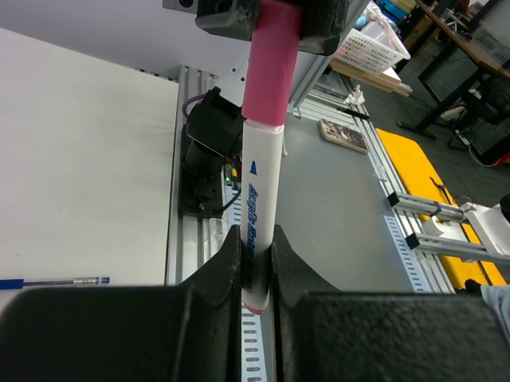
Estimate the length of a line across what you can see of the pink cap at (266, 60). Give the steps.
Real span ≈ 1.2 cm
Opposite edges: (250, 58), (294, 66)
Apparent span = √((294 - 250)² + (66 - 58)²) = 45 px
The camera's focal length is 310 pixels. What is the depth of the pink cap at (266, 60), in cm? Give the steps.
Distance from the camera = focal length × real span / apparent span = 310 × 1.2 / 45 = 8.3 cm
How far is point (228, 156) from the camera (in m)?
0.46
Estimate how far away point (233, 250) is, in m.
0.11
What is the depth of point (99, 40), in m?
0.64
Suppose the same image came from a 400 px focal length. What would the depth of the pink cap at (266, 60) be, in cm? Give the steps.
Distance from the camera = focal length × real span / apparent span = 400 × 1.2 / 45 = 10.7 cm
